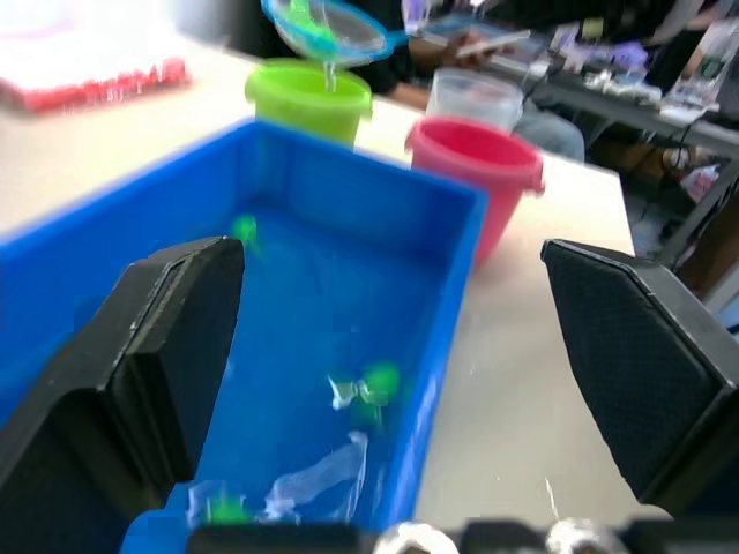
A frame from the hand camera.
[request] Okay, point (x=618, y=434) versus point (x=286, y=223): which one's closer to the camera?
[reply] point (x=618, y=434)
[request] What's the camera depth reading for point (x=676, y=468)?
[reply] 6.3 cm
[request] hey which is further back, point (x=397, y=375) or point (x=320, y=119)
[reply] point (x=320, y=119)
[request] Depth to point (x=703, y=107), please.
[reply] 117.6 cm
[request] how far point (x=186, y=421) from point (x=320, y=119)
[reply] 34.2 cm
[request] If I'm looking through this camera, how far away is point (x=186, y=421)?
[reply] 6.6 cm
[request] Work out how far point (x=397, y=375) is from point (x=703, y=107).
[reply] 136.6 cm
